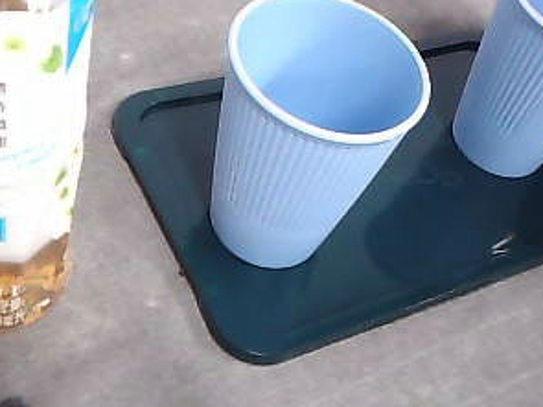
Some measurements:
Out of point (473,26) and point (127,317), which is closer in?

Point (127,317).

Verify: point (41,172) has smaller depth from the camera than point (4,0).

No.

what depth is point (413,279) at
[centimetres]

41.2 cm.

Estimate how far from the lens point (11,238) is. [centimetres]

29.7 cm.

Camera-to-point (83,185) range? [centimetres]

40.4 cm.

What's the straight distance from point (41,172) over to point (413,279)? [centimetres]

20.5 cm.

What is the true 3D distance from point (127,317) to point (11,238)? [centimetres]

8.4 cm.

